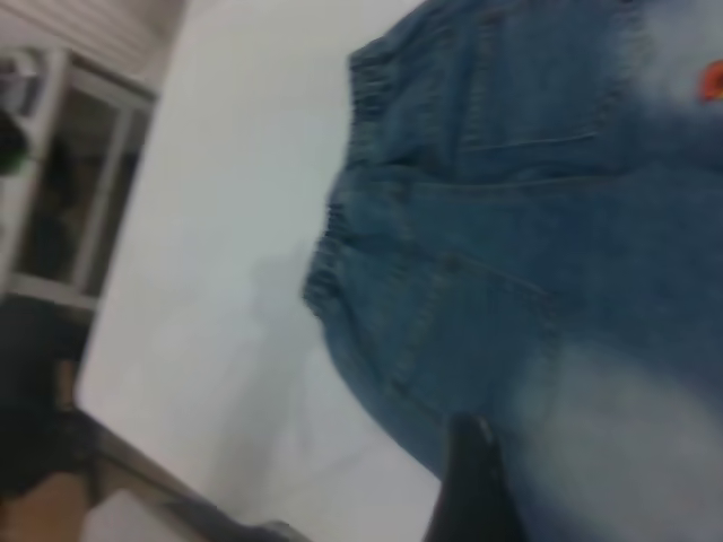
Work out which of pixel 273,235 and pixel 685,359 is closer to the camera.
Pixel 685,359 is nearer the lens.
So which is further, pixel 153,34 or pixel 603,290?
Pixel 153,34, I'd say.
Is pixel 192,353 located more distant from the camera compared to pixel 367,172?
yes
